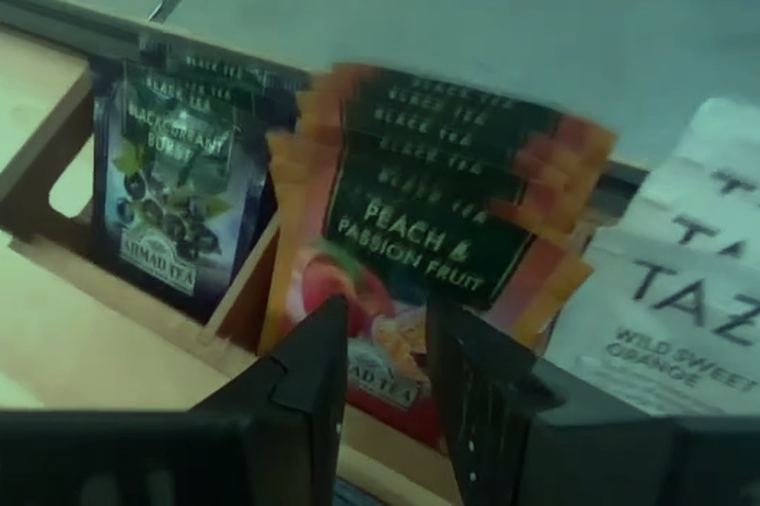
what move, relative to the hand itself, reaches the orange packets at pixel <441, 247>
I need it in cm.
1.1 cm to the right, then 1.8 cm up, then 0.4 cm forward

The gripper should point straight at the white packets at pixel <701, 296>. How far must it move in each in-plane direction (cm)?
5.8 cm to the right, then 1.6 cm up

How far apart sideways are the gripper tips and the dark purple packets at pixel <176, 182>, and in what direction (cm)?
6.6 cm to the left

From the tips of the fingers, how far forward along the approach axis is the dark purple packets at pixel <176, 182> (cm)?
approx. 5.3 cm

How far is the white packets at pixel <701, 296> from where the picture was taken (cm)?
approx. 8.9 cm

